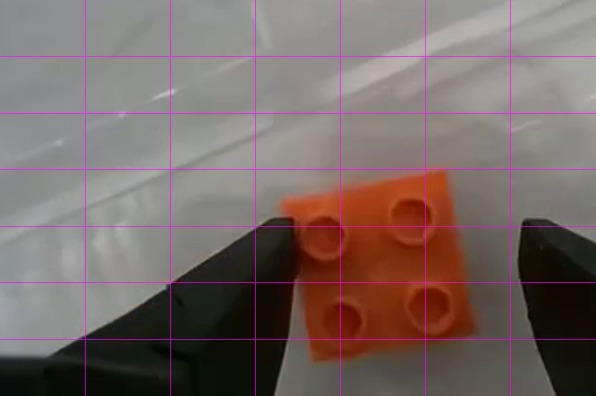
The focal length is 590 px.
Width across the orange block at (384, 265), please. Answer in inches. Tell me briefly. roughly 1.2 in
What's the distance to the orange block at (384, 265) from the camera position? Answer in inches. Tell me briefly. Close to 4.1 in.
